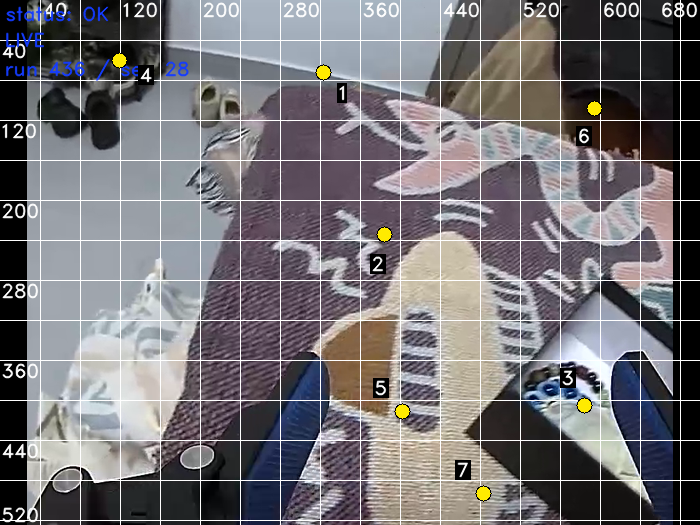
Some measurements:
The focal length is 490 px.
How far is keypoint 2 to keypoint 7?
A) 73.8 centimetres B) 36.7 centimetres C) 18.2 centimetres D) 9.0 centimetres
C) 18.2 centimetres
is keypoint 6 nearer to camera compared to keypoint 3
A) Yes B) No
B) No
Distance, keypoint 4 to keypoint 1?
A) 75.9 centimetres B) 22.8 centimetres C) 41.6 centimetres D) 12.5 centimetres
A) 75.9 centimetres
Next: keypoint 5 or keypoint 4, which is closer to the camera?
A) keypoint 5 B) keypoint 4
A) keypoint 5
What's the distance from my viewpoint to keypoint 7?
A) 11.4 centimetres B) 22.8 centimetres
B) 22.8 centimetres
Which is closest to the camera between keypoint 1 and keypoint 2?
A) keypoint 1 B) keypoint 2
B) keypoint 2
